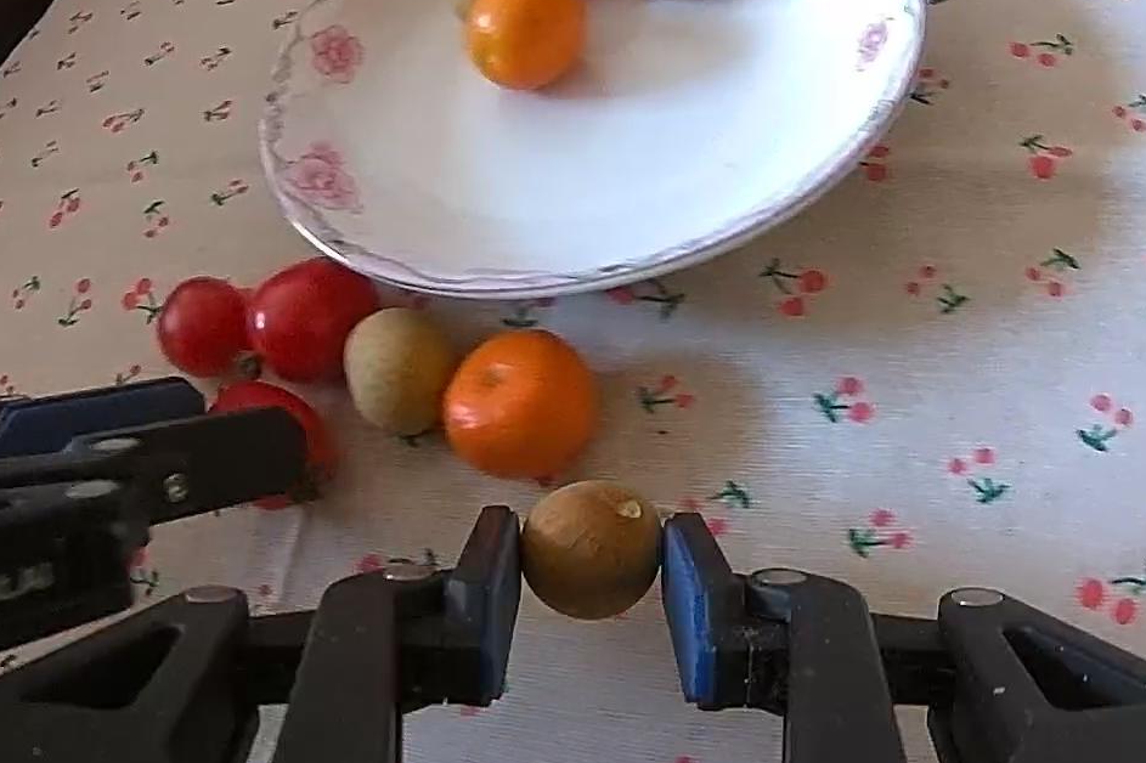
> Scrolling through this picture from its lower end, which of the orange seen at (x=518, y=403) or the brown round fruit seen at (x=590, y=548) do you come across first?
the brown round fruit
> Taking horizontal pixel position as a number rising toward the right, does the tan fruit seen at (x=399, y=367) score lower than the brown round fruit seen at (x=590, y=548)?
yes
> Which of the brown round fruit seen at (x=590, y=548) or the orange seen at (x=518, y=403) has the larger y coordinate if y increases upward in the image?
the orange
> Viewed from the camera, which direction does the tan fruit seen at (x=399, y=367) move if it trades places with the brown round fruit seen at (x=590, y=548): left or right?
right
